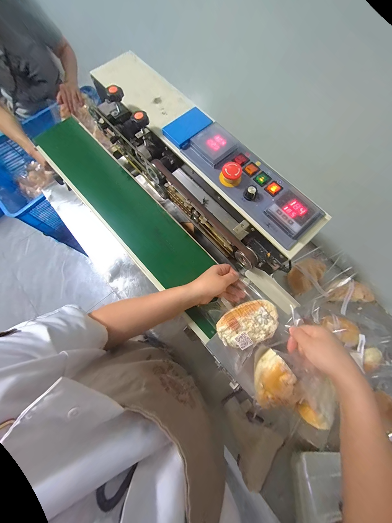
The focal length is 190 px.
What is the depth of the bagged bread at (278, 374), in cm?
32.0
